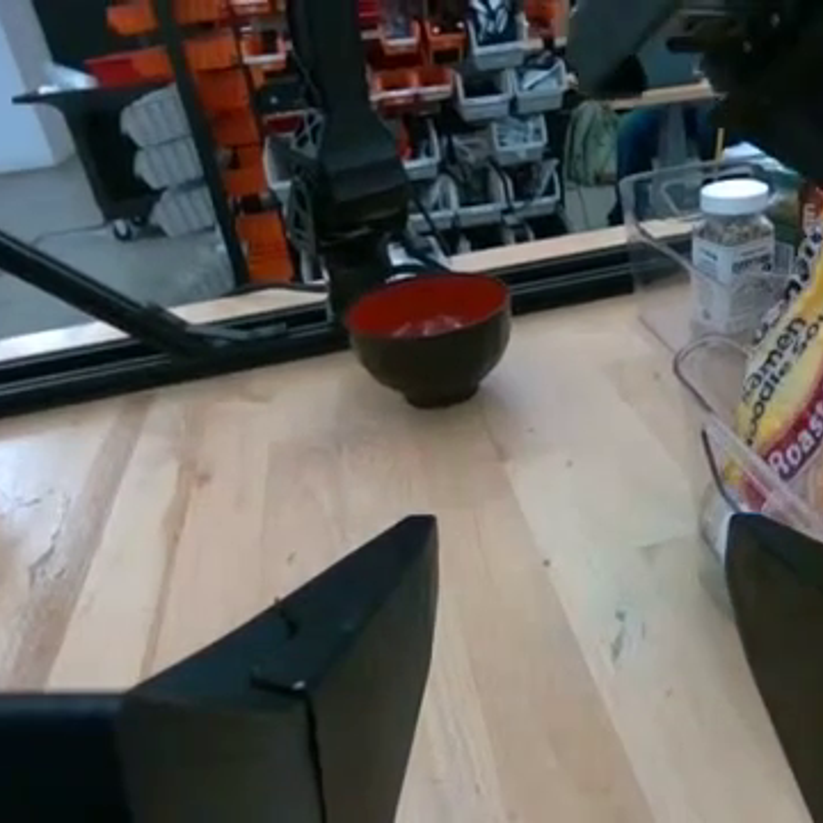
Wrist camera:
To centre the spice jar seen at column 741, row 284 in view, should the wrist camera pan right or left?
right
Taking max over x of the image's centre point and the spice jar seen at column 741, row 284, which would be picked, the object or the centre?
the object
